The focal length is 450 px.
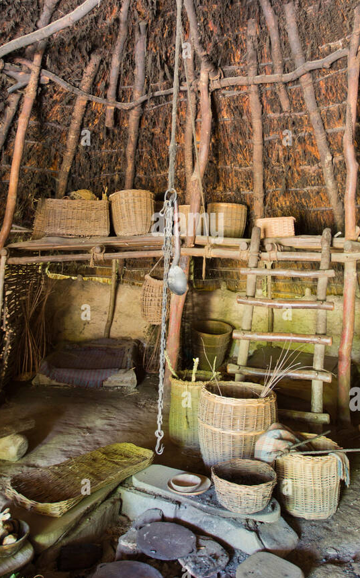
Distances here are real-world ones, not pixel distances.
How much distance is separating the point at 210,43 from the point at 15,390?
484cm

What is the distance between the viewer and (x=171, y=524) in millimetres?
3106

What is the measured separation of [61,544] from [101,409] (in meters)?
2.43

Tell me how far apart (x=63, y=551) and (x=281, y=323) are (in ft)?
15.0

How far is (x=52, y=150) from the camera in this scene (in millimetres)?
5965

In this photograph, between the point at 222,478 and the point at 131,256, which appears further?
the point at 131,256

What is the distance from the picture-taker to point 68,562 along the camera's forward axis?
9.63ft

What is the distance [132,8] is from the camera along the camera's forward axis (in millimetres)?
4688

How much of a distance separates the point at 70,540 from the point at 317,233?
14.0ft

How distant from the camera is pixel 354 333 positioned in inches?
248

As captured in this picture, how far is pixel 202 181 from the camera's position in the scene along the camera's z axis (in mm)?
4742

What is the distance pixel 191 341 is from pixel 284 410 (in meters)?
2.43

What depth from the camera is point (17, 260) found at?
5452mm

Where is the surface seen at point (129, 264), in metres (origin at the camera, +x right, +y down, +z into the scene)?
(-0.84, -0.43, 7.55)

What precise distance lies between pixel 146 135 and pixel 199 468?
162 inches

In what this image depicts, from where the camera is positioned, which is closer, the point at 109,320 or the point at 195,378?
the point at 195,378

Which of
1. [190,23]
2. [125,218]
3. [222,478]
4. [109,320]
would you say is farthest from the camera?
[109,320]

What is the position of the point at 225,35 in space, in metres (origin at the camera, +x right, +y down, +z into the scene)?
(0.49, -2.74, 4.70)

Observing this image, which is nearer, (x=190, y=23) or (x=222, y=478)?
(x=222, y=478)

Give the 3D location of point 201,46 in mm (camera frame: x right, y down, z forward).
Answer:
(230, -2554, 4593)

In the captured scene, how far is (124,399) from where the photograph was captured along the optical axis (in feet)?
18.9

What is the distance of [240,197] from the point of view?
587cm

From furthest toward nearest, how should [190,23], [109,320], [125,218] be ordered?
[109,320], [125,218], [190,23]
